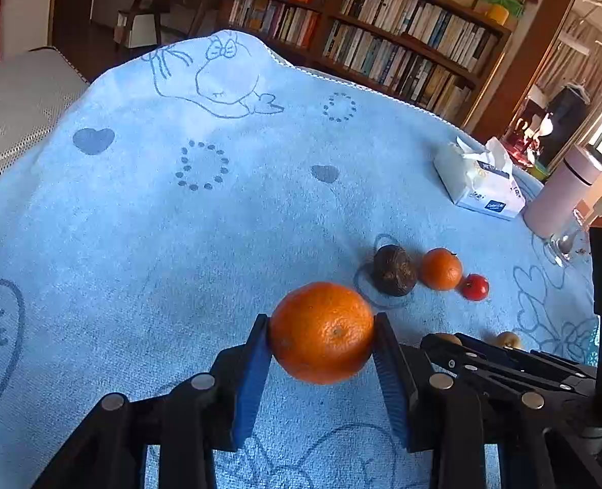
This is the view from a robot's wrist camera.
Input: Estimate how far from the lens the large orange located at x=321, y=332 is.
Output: 10.2 cm
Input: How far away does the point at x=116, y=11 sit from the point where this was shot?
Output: 216.5 cm
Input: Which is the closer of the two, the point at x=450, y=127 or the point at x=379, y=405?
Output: the point at x=379, y=405
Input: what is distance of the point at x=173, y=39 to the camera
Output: 217.5 cm
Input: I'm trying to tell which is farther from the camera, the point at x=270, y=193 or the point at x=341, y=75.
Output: the point at x=341, y=75
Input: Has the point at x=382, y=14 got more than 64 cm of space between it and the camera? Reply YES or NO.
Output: YES
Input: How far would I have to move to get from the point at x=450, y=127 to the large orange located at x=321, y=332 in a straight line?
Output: 51.3 cm
